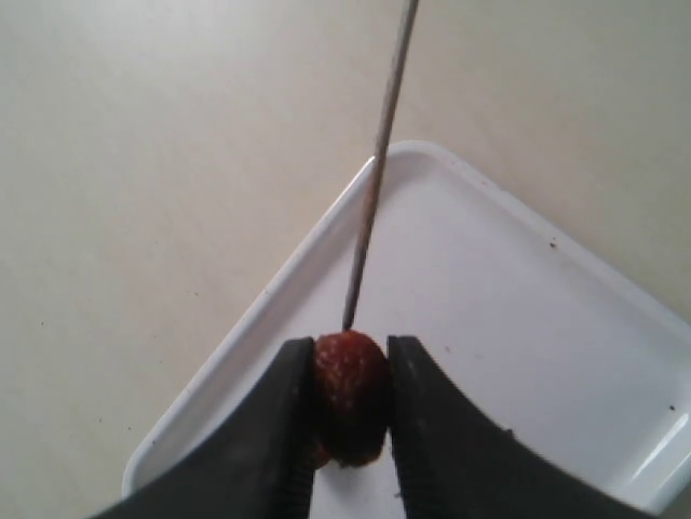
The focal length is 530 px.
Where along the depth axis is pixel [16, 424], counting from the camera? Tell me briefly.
Looks like 12.7in.
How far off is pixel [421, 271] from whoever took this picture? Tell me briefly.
The camera is 10.4in from pixel [421, 271].
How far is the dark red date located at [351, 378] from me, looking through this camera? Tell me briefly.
4.2in or so.
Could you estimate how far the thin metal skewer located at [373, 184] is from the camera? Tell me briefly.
About 10.7in.
